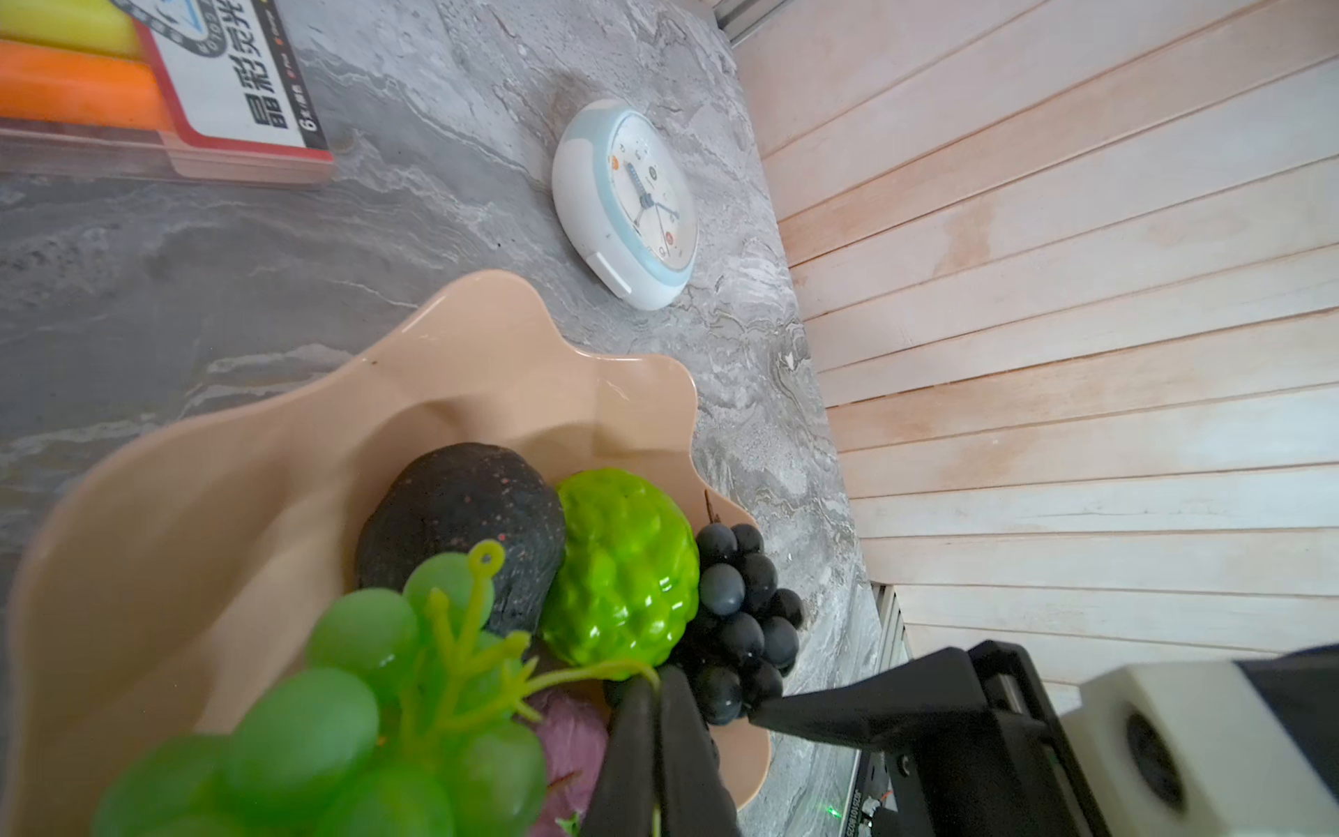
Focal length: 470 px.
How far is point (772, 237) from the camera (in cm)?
50.6
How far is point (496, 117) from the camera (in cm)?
23.5
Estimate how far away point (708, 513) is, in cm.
22.9
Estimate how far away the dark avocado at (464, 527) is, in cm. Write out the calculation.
True size ≈ 5.3 cm
Edge pixels: (382, 500), (560, 560)
Size in pixels = √((560 − 382)² + (560 − 500)²) = 188 px
Distance = focal length × true size ÷ size in pixels = 470 × 5.3 ÷ 188 = 13.2 cm
